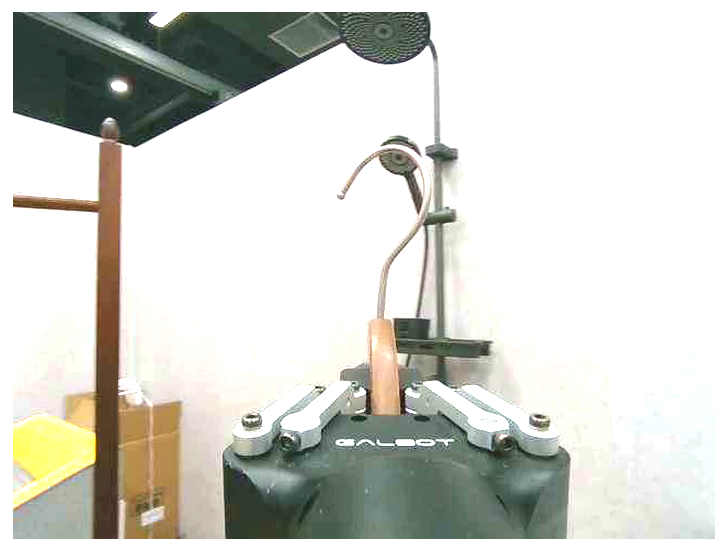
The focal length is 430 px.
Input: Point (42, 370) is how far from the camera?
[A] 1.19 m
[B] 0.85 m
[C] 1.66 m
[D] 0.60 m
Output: [C]
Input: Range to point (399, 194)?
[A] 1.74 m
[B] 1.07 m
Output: [B]
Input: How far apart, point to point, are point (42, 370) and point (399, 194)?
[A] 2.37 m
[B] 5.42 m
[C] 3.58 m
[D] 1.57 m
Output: [D]
